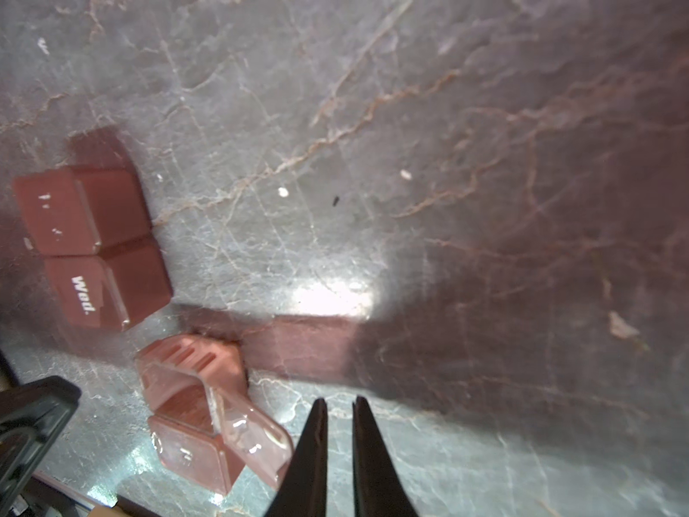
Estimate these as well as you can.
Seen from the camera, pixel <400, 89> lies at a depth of 7.2 cm.
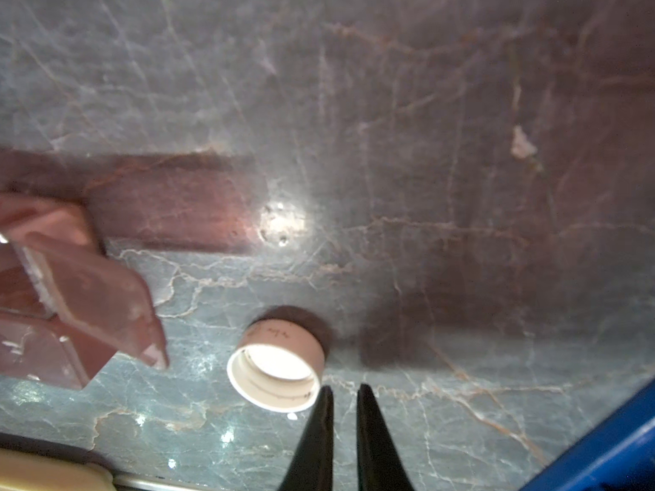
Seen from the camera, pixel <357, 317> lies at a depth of 9.4 cm.
